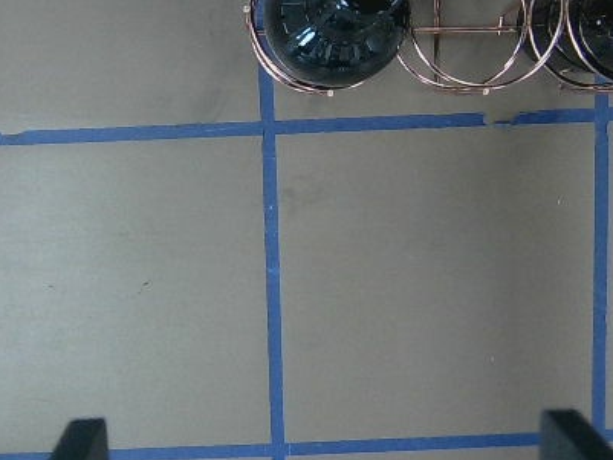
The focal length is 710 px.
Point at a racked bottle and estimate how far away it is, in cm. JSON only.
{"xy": [335, 8], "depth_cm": 25.0}
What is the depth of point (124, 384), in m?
0.519
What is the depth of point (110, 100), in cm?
49.9
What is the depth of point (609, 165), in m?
0.505
